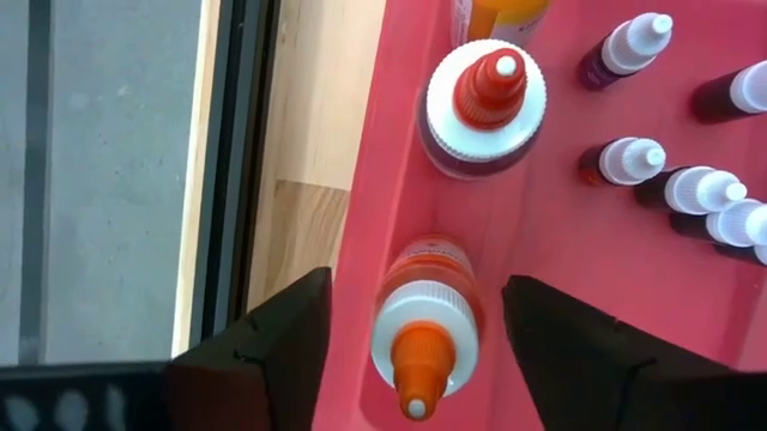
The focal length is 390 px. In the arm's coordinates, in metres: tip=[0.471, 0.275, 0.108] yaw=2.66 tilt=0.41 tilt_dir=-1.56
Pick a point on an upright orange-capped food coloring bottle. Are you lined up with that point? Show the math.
Upright orange-capped food coloring bottle: at (422, 329)
Going straight down, the gripper lands at: (422, 286)
Error right in the picture ≈ 0.002 m
Error up in the picture ≈ -0.007 m
Picture right, in the arm's axes = (cos(yaw), sin(yaw)) = (cos(2.66), sin(2.66)) = (-0.886, 0.463)
Picture up, in the arm's axes = (-sin(yaw), cos(yaw)) = (-0.463, -0.886)
Move = error right × picture right + error up × picture up = 0.002 × (-0.886, 0.463) + (-0.007) × (-0.463, -0.886) = (0.001, 0.007) m
Goal = tip + move = (0.471, 0.275) + (0.001, 0.007) = (0.472, 0.282) m
Length of the move = √(0.001² + 0.007²) = 0.007 m
Lined up (within 0.02 m)? 0.007 < 0.02, so yes
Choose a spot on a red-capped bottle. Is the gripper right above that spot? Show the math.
Red-capped bottle: at (487, 102)
Going straight down, the gripper lands at: (422, 286)
Error right in the picture ≈ 0.017 m
Error up in the picture ≈ 0.041 m
Picture right, in the arm's axes = (cos(yaw), sin(yaw)) = (cos(2.66), sin(2.66)) = (-0.886, 0.463)
Picture up, in the arm's axes = (-sin(yaw), cos(yaw)) = (-0.463, -0.886)
Move = error right × picture right + error up × picture up = 0.017 × (-0.886, 0.463) + 0.041 × (-0.463, -0.886) = (-0.034, -0.028) m
Goal = tip + move = (0.471, 0.275) + (-0.034, -0.028) = (0.437, 0.247) m
Length of the move = √((-0.034)² + (-0.028)²) = 0.044 m
Lined up (within 0.02 m)? 0.044 ≥ 0.02, so no
